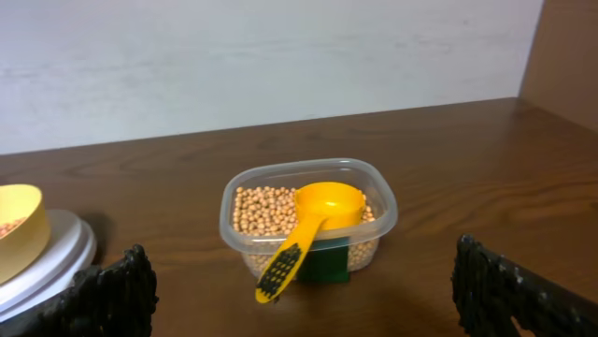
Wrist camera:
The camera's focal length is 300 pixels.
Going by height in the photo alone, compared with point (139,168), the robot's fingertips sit lower.
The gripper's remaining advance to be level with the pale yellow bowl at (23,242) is 14.0 cm.
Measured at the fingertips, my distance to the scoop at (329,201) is 20.7 cm.
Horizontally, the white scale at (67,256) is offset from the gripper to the left.
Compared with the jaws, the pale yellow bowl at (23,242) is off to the left.
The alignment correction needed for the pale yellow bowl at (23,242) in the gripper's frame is 24.1 cm to the left and 10.0 cm down.
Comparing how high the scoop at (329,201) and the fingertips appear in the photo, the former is higher.
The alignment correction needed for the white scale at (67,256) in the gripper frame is 22.4 cm to the left and 13.0 cm down.
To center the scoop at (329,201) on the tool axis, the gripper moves 3.2 cm to the right and 8.4 cm down.
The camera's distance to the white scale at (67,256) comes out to 29.4 cm.
